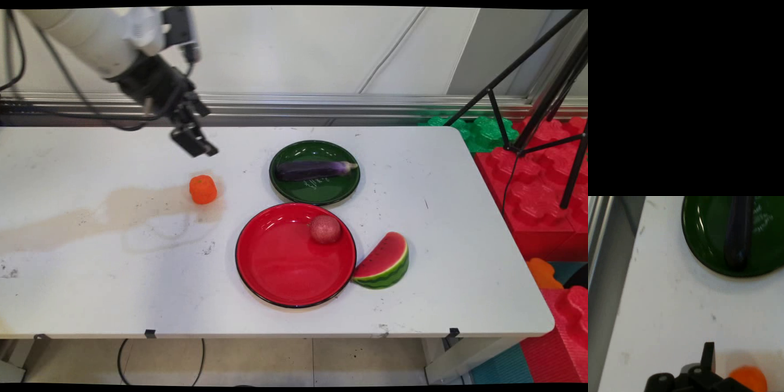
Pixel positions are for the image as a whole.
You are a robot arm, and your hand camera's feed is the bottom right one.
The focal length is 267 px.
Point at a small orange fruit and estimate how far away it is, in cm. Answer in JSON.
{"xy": [748, 378], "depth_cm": 37.1}
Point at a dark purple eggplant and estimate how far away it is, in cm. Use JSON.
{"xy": [738, 233], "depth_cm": 42.4}
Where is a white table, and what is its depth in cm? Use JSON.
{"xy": [670, 311], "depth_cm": 47.7}
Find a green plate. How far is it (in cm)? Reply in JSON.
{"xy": [777, 249], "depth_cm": 43.8}
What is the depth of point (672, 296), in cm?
48.0
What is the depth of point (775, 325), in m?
0.424
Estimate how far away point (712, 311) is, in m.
0.456
